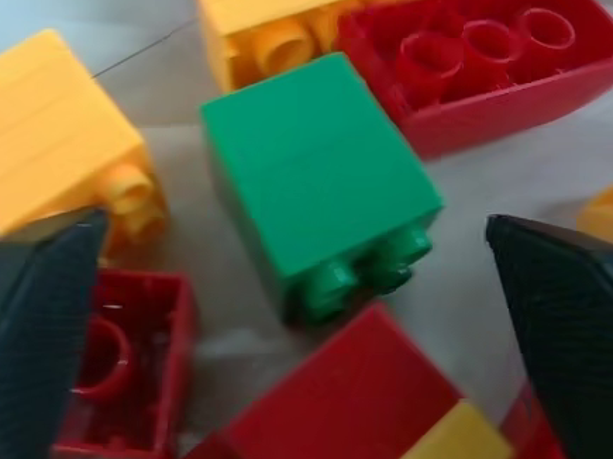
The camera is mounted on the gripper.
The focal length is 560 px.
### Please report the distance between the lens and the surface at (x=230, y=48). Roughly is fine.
Estimated at 5 in.

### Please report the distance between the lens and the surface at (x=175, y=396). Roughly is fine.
Estimated at 4 in.

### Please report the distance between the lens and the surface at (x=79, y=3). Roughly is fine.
Estimated at 6 in.

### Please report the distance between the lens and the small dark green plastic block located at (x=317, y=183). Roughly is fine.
Estimated at 4 in.

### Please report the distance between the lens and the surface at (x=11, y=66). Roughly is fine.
Estimated at 4 in.

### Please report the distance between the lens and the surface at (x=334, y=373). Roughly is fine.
Estimated at 4 in.

